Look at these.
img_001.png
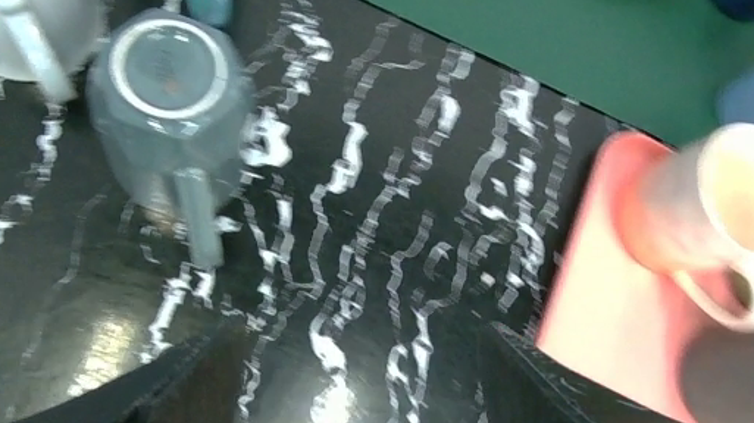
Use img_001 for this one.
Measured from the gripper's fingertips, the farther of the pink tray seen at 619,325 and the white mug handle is the pink tray.
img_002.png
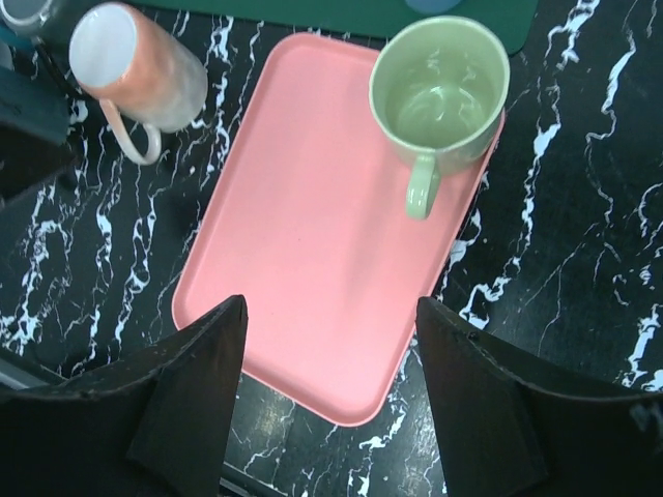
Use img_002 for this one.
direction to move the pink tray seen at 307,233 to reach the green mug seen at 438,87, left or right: right
